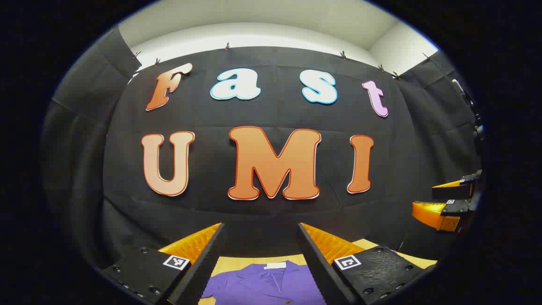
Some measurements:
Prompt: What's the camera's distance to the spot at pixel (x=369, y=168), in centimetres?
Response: approx. 44.8 cm

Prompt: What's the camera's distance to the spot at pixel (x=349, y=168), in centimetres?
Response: approx. 43.9 cm

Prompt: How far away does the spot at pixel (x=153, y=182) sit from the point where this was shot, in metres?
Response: approx. 0.368 m

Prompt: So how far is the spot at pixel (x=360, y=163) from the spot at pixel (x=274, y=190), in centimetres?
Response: approx. 31.3 cm

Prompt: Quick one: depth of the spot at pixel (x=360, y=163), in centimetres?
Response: approx. 44.4 cm

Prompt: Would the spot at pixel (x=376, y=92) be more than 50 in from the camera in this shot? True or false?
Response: false

